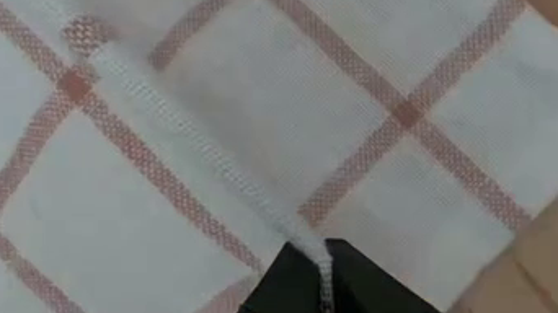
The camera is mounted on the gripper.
What's the z-distance of the spot at (181, 269) from the camera?
Options: 5.2 in | 10.6 in
5.2 in
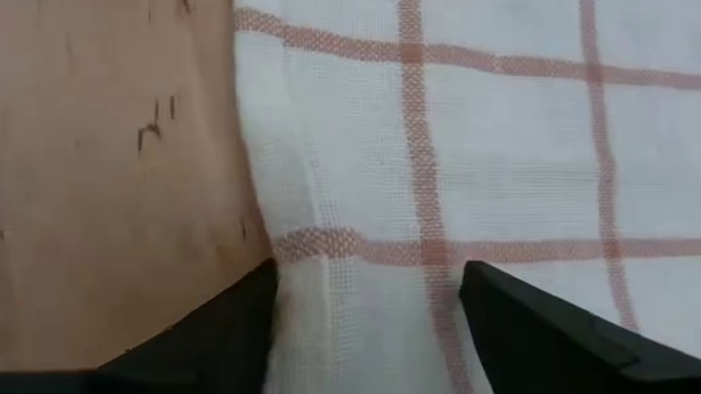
What's the z-distance of the spot at (460, 33) from the camera?
Options: 5.0 in | 21.7 in | 10.4 in | 45.0 in
5.0 in
